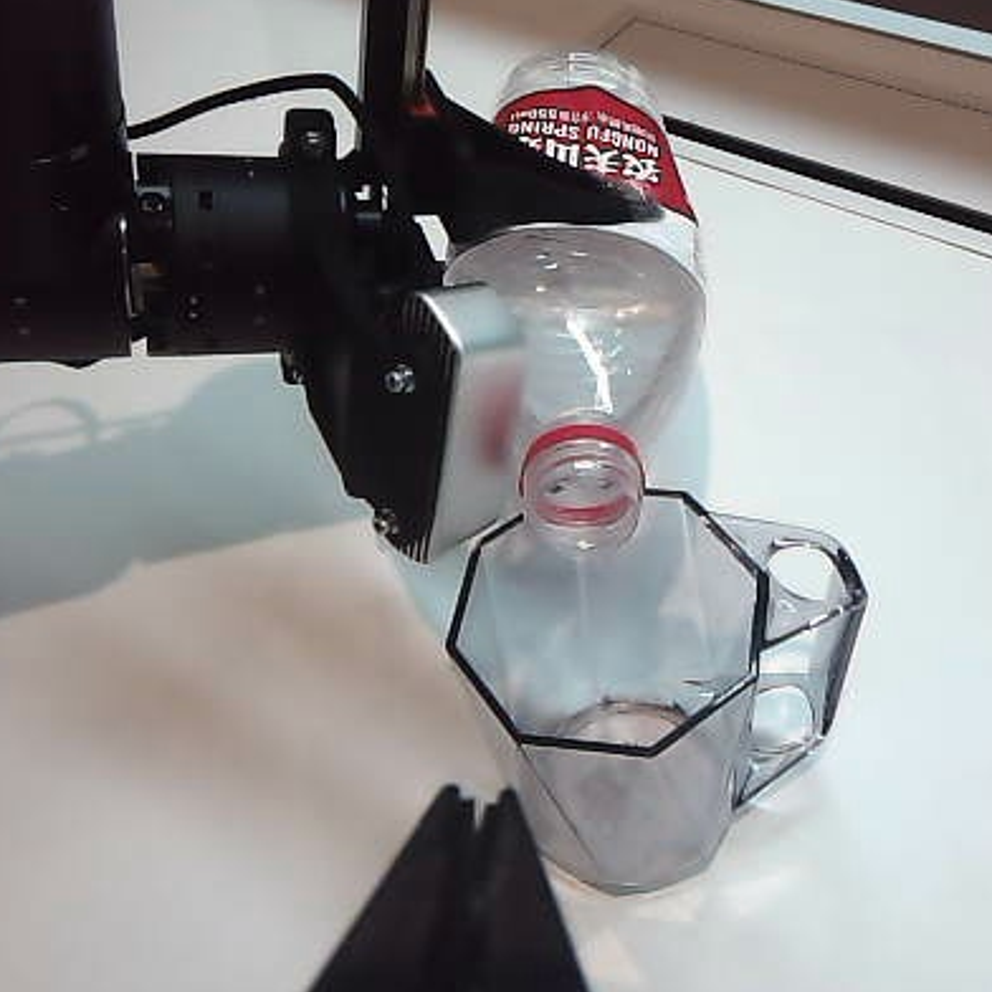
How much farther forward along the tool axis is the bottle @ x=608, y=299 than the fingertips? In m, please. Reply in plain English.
Roughly 0.208 metres ahead of the tips.
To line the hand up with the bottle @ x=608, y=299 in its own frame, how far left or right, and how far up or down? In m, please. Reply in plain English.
To center the bottle @ x=608, y=299 on the tool axis, the gripper moves 0.009 metres right and 0.056 metres down.
